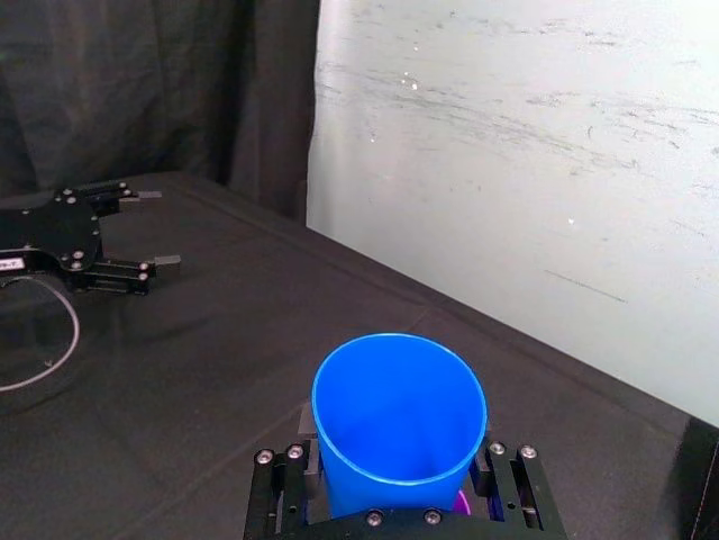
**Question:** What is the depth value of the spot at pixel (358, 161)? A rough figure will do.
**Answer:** 35 in

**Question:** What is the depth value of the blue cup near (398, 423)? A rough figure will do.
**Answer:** 7 in

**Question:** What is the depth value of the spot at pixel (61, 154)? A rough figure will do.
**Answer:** 27 in

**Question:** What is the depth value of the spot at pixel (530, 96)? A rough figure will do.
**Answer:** 25 in

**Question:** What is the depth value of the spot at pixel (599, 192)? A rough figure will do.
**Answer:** 24 in

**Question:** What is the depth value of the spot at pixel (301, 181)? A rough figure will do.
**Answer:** 34 in

